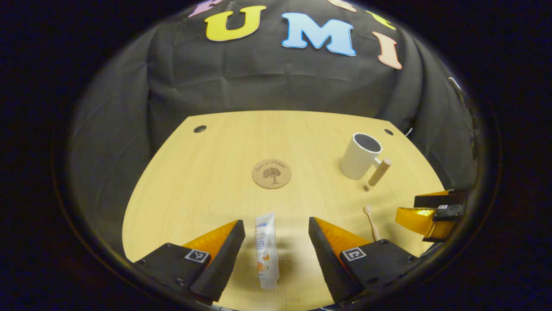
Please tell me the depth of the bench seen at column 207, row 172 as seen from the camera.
36.0cm
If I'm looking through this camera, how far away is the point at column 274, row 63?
58.5cm
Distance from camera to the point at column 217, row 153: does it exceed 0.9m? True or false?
false
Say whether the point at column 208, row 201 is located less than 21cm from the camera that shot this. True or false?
false
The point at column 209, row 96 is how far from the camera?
68.6cm
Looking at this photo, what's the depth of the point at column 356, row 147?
29.6cm
